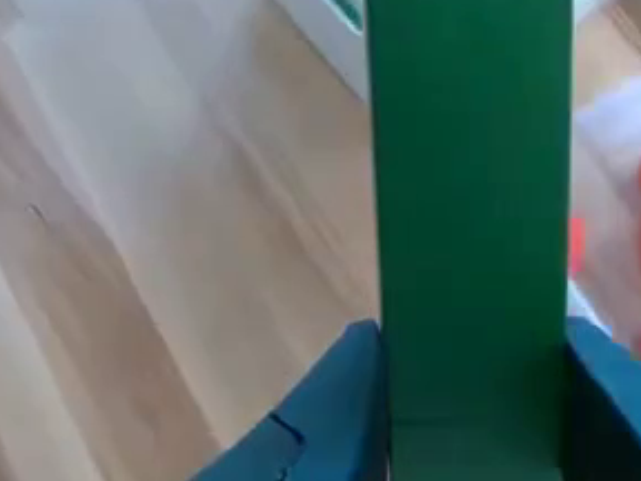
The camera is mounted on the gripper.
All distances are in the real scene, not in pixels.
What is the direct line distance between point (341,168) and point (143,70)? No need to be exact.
Around 11 centimetres.
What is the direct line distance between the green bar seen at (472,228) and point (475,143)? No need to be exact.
Around 1 centimetre.
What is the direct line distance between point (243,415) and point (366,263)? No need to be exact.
Around 9 centimetres.
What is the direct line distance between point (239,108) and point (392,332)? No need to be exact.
Around 27 centimetres.
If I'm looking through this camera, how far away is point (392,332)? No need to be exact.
Around 9 centimetres.
